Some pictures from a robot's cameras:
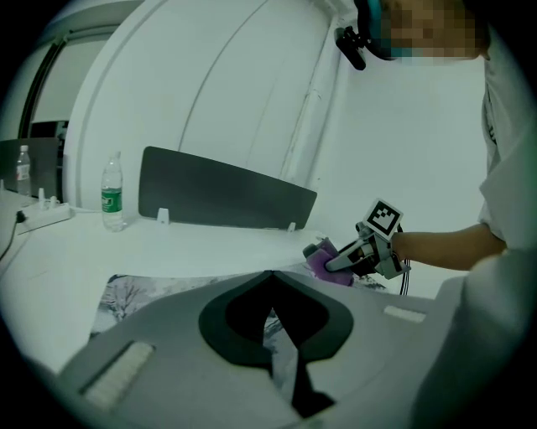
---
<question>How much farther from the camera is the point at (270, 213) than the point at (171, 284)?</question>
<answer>39.9 centimeters</answer>
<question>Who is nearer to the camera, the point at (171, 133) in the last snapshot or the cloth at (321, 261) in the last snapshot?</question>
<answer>the cloth at (321, 261) in the last snapshot</answer>
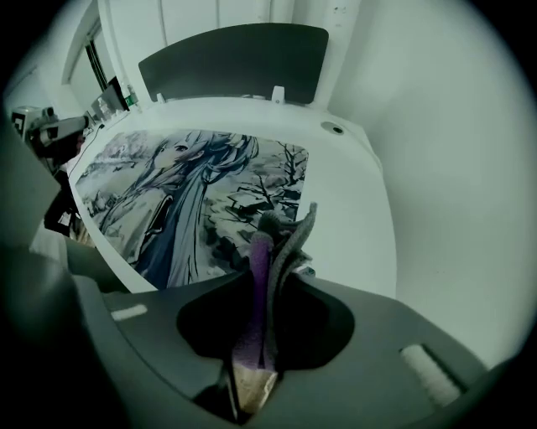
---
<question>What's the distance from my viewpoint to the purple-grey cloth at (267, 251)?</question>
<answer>10.0 centimeters</answer>
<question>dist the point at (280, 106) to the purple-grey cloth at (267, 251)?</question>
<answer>43.6 centimeters</answer>
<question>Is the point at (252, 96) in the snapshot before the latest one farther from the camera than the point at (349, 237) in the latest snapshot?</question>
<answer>yes</answer>
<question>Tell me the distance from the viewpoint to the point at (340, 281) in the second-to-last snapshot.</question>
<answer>22.8 centimeters</answer>
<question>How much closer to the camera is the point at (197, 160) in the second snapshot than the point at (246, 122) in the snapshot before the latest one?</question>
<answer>30.2 centimeters</answer>
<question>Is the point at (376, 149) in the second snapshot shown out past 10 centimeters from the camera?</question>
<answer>yes</answer>
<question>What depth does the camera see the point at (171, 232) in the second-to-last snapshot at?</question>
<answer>34.9 centimeters</answer>
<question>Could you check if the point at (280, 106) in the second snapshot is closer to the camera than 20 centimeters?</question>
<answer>no</answer>
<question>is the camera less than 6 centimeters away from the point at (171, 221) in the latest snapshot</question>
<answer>no</answer>
